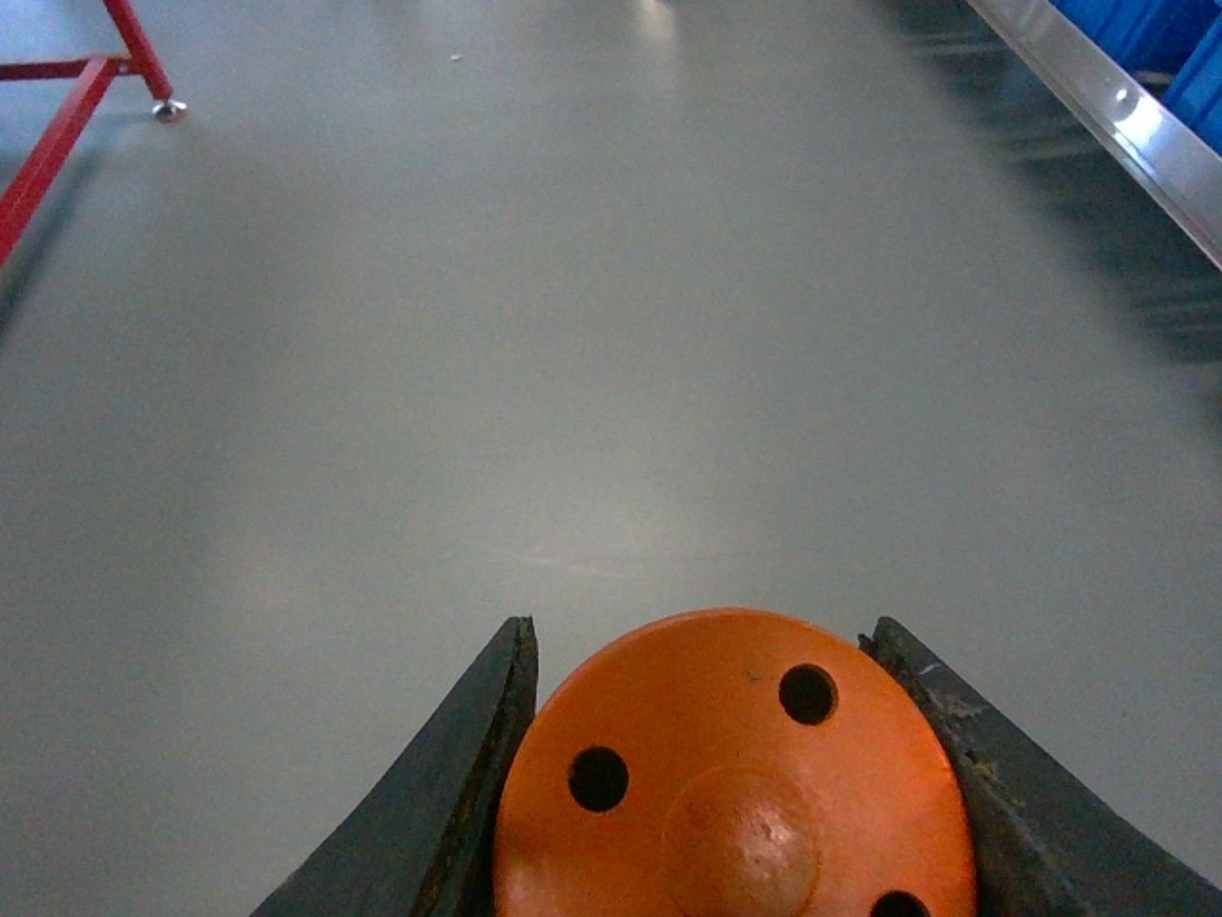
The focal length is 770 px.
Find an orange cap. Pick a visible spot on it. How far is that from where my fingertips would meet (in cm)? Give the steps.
Where the fingertips would meet: pixel (689, 647), depth: about 10.1 cm
Orange cap: pixel (736, 784), depth: about 7.2 cm
Ahead = object depth - fingertip depth = 7.2 - 10.1 = -2.9 cm
Right of the fingertips: about 0.2 cm
Down from the fingertips: about 0.6 cm
Total distance = sqrt(ahead^2 + right^2 + down^2) = sqrt((-2.9)^2 + 0.2^2 + 0.6^2) = 3.0 cm
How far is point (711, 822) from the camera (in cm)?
7.0
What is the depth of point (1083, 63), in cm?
140.5
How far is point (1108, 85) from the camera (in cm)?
135.5
